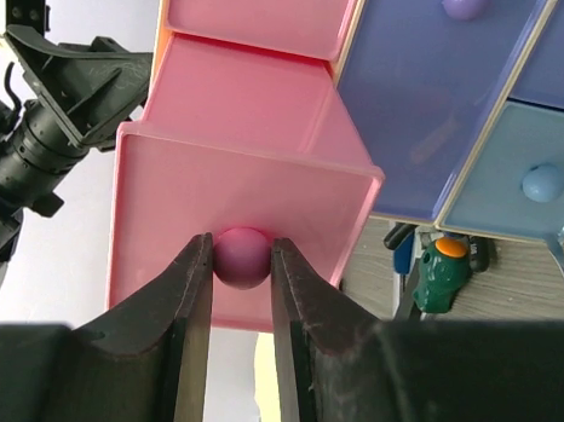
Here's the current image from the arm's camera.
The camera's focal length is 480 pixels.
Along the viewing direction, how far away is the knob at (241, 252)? approx. 13.8 cm
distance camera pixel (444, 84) approx. 21.9 cm
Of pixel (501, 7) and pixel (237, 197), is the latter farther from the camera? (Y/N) N
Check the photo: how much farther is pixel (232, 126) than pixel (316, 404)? approx. 7.5 cm
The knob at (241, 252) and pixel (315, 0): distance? approx. 11.5 cm
